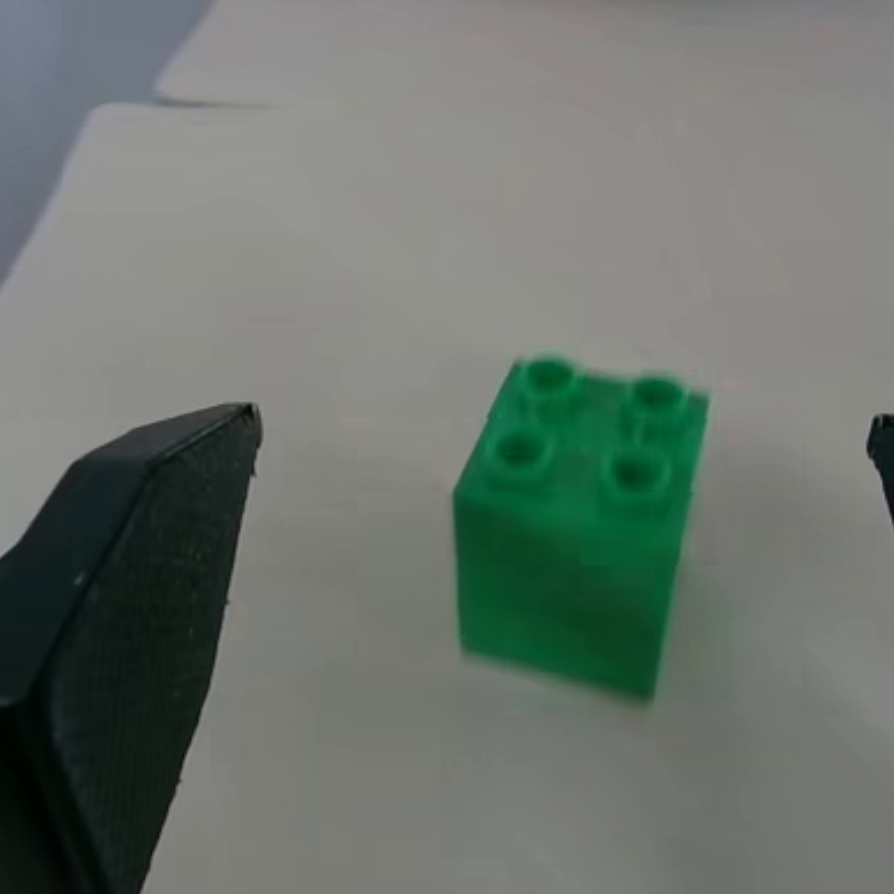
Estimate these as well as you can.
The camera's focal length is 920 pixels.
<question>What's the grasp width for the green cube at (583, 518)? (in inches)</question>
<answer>Looks like 1.3 in.</answer>
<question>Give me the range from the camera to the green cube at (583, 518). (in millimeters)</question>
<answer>Depth: 126 mm.</answer>
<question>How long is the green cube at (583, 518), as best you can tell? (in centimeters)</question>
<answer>4.7 cm.</answer>
